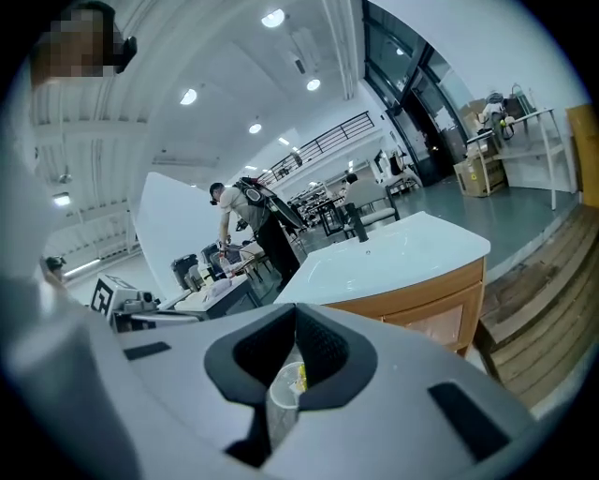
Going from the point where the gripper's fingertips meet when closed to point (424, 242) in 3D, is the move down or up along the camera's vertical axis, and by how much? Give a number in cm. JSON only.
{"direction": "up", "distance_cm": 3.3}

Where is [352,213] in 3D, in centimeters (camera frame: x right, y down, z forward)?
(23.3, -9.6, 58.9)

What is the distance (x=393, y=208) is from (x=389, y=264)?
93.1cm

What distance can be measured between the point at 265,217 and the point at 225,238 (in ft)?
1.455

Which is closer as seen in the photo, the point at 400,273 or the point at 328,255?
the point at 400,273

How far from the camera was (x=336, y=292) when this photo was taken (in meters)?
0.355

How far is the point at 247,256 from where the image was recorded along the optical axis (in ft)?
7.420

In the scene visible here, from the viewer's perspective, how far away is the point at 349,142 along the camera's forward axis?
4981 millimetres

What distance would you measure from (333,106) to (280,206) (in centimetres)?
604.5

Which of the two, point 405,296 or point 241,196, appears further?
point 241,196

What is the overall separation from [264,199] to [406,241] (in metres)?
1.242

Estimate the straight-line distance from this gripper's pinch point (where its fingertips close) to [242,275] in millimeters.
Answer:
1080

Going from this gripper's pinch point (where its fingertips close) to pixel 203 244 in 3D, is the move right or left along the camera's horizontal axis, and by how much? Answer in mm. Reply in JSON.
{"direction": "left", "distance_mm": 2491}

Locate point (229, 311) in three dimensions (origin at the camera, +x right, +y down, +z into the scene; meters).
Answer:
(-0.467, 0.516, 0.833)

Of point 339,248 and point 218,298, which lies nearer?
point 339,248

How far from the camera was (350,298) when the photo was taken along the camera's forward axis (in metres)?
0.337

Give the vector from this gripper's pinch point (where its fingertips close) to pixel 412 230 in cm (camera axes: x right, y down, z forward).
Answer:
(42.3, -7.2, 33.0)

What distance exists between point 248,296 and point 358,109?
7.123m

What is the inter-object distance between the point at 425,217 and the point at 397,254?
0.265m

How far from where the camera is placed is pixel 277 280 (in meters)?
2.066

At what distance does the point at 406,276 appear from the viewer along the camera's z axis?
272 millimetres

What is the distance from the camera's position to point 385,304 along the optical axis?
0.304 m

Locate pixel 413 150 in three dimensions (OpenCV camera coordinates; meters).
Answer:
(3.286, -2.440, 3.030)

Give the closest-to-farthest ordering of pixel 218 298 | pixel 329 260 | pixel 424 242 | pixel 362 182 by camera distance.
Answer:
pixel 424 242 < pixel 329 260 < pixel 218 298 < pixel 362 182

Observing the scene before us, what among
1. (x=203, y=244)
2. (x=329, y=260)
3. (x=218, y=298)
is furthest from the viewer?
(x=203, y=244)

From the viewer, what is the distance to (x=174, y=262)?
2.334 meters

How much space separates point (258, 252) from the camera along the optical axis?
2.212m
